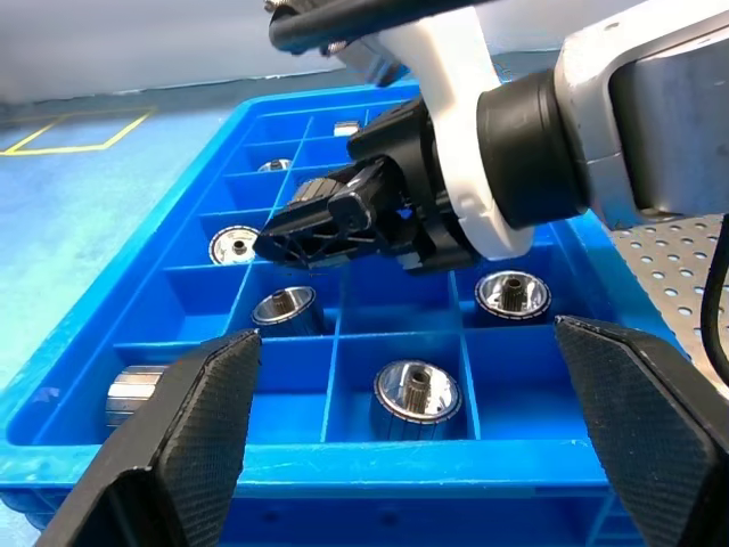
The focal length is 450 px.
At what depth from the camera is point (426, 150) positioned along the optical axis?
0.140 m

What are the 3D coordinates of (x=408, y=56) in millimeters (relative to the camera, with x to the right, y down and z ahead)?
(12, -62, 126)

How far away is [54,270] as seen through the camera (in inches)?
12.86

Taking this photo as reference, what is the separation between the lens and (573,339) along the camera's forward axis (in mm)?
98

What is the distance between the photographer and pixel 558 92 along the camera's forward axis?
0.118 meters

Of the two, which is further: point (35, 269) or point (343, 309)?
point (35, 269)

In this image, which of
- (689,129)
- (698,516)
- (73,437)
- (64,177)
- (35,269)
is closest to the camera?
(698,516)

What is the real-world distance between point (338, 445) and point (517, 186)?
8.9 centimetres

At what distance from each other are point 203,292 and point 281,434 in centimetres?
9.5

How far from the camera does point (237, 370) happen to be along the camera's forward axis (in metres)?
0.090

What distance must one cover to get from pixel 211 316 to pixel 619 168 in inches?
8.20

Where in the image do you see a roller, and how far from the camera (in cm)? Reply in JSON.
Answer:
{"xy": [418, 394], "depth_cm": 16.9}

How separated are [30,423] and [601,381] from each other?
0.176 metres

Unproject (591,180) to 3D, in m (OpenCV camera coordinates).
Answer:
(0.062, -0.026, 0.121)

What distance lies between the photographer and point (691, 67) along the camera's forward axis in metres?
0.095

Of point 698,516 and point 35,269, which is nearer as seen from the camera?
point 698,516

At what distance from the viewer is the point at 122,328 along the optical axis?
0.200 m

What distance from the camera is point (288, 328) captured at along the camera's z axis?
8.08 inches
